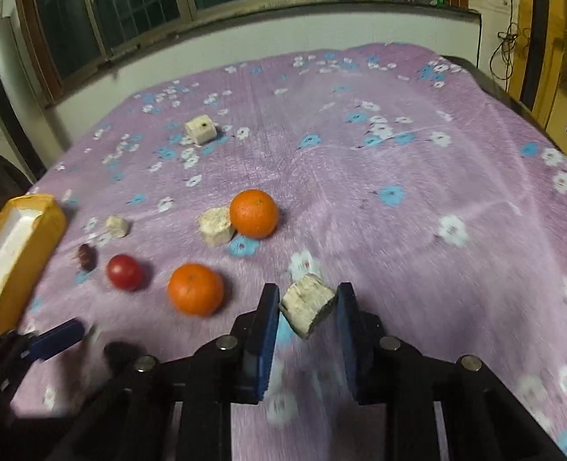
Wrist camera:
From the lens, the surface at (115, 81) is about 119.5 cm away.
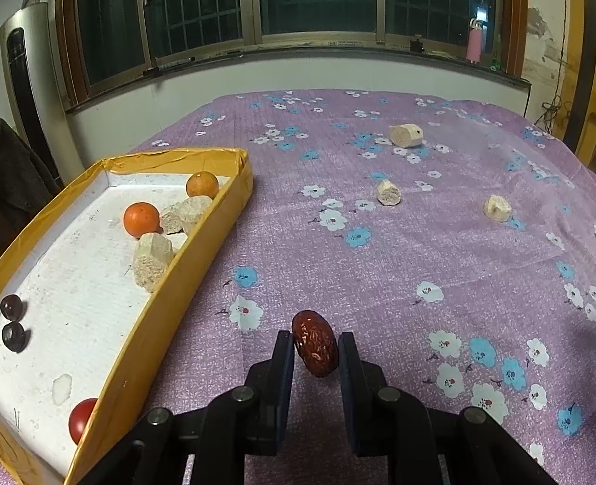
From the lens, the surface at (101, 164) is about 29.3 cm away.
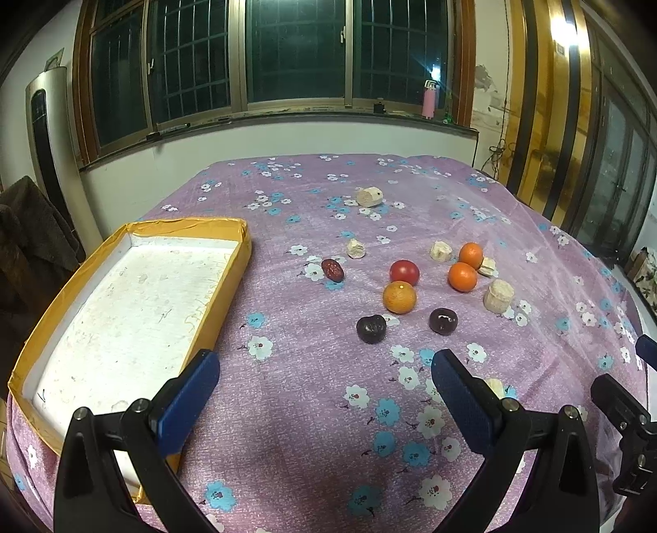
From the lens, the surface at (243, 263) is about 26.9 cm away.
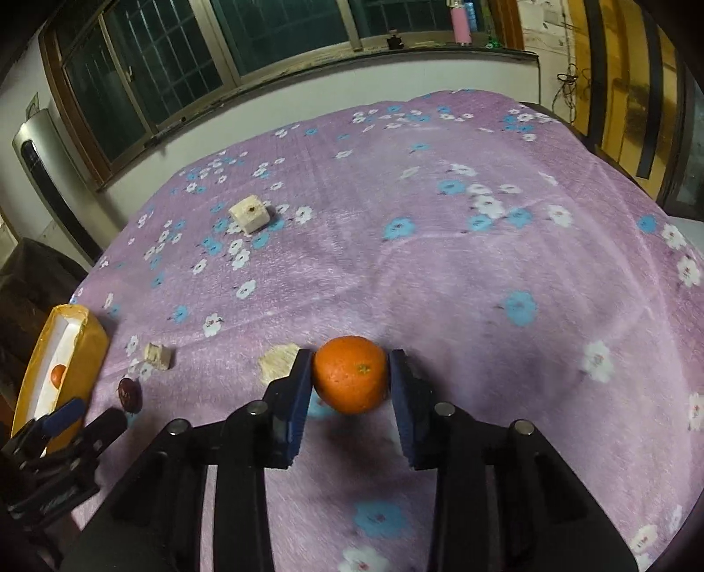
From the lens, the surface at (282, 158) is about 36.4 cm away.
